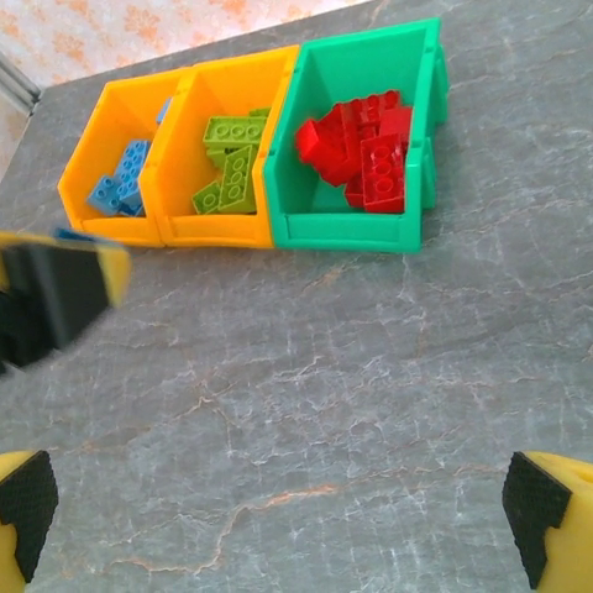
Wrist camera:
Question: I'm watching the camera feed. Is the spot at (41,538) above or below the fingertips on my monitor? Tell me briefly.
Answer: The spot at (41,538) appears below the fingertips in the picture.

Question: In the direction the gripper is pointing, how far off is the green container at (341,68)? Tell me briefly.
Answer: That'd be 39.6cm.

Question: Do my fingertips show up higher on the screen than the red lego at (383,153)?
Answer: No.

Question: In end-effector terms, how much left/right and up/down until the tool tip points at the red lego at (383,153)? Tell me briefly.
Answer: I'd say 8.4cm to the right and 0.4cm up.

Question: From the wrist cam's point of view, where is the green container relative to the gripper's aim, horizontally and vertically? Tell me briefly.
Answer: Move 5.6cm to the right and 6.5cm up.

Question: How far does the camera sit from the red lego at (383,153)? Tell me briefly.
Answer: About 38.3cm from the camera.

